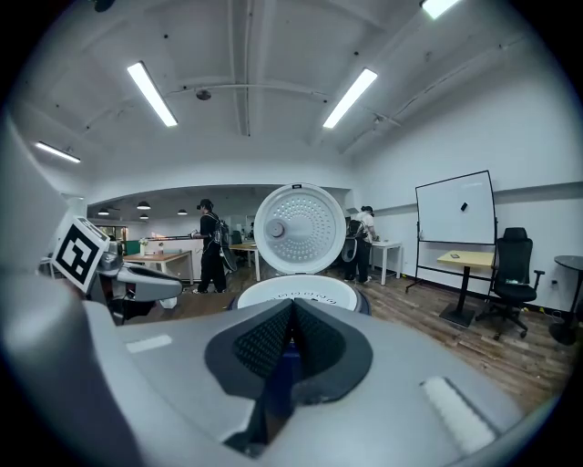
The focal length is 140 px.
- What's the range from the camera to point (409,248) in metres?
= 2.20
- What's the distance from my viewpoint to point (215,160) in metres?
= 2.57
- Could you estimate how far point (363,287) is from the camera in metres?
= 2.22
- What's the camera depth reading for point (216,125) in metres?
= 2.37
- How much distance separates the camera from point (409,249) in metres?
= 2.20
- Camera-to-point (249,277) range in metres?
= 3.05
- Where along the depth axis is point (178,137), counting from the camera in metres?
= 2.25
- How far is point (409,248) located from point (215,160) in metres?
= 4.36
